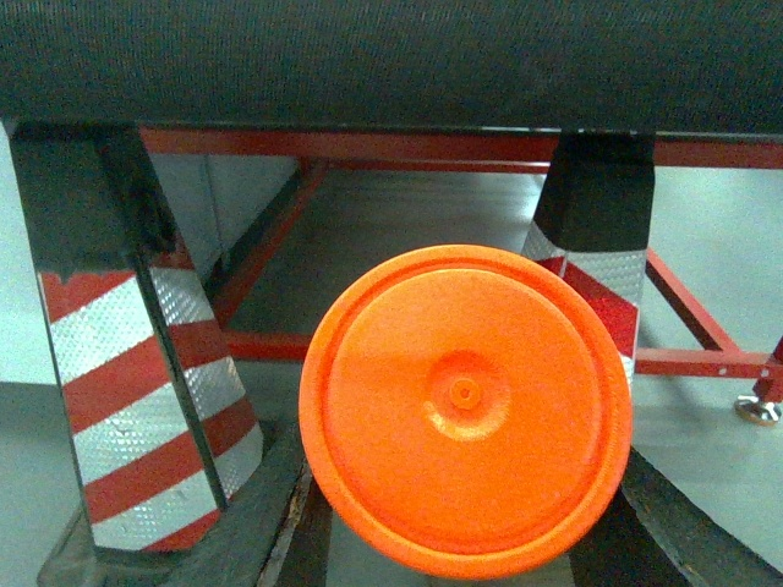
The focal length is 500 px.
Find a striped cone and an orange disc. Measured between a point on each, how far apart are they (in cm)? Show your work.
Striped cone: pixel (151, 495), depth ≈ 61.8 cm
Orange disc: pixel (466, 398), depth ≈ 6.9 cm
Offset across the image ≈ 39.6 cm
Depth offset = 61.8 − 6.9 = 54.9 cm
Total distance = √(offset across the image² + depth offset²) = √(39.6² + 54.9²) = 67.7 cm
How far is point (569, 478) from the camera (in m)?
0.068
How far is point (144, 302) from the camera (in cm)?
51.5
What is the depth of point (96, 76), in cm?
17.6
